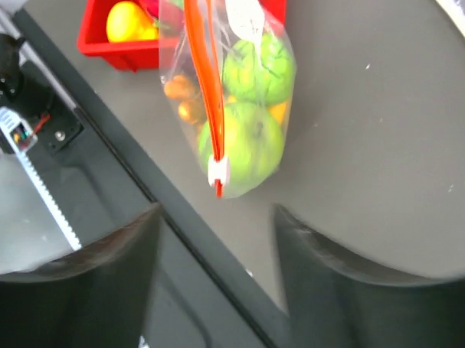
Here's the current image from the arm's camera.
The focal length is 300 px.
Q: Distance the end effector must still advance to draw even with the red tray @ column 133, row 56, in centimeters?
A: For the fingertips to be even with the red tray @ column 133, row 56, the arm must advance 32.2 cm.
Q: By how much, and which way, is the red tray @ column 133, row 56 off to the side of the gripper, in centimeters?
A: To be in line with the red tray @ column 133, row 56, the fingertips should slide 12.7 cm left.
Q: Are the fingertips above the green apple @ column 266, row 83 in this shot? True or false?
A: False.
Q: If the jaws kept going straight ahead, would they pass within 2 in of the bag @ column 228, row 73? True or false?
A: True.
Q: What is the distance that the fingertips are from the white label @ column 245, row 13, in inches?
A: Straight-line range from the fingertips to the white label @ column 245, row 13: 7.4 in.
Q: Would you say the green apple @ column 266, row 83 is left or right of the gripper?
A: To bring the tool in line with the green apple @ column 266, row 83, nudge it right.
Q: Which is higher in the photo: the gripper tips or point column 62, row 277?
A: The gripper tips are higher in the photo.
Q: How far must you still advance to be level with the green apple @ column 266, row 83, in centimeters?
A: The remaining forward travel before the fingers are even with the green apple @ column 266, row 83 is 15.7 cm.
